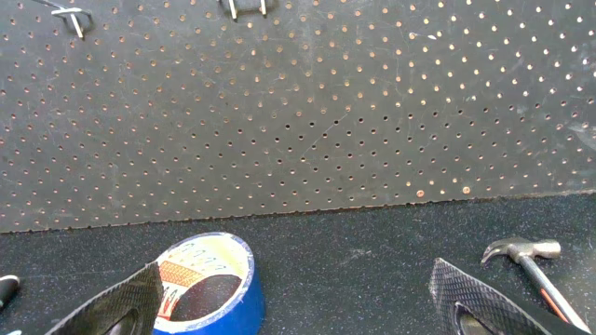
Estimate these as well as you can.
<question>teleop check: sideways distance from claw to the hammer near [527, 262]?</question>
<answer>Right: 7.5 inches</answer>
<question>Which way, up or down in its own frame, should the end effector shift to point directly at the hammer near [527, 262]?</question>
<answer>Down</answer>
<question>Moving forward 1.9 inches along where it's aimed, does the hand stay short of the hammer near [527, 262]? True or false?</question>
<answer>True</answer>
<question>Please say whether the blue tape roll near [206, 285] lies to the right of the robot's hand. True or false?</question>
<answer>False</answer>
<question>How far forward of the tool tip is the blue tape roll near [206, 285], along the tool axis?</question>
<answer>Approx. 4.8 inches</answer>
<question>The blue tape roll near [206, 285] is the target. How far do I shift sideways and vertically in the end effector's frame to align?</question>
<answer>Left: 3.4 inches, then down: 6.0 inches</answer>
